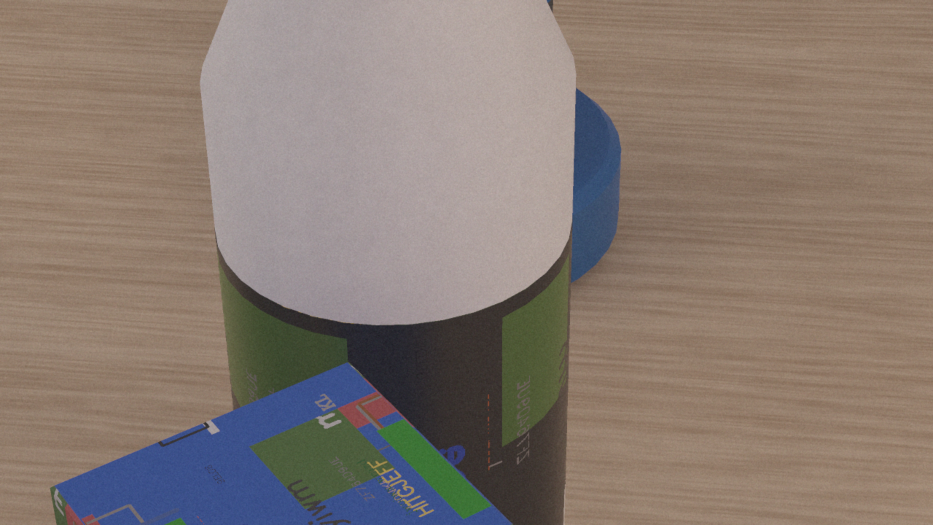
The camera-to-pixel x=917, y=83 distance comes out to 30in.
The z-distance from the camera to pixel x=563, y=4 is 32in.
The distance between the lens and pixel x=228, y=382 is 24in.
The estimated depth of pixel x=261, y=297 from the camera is 16in.
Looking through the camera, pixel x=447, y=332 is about 15in away.
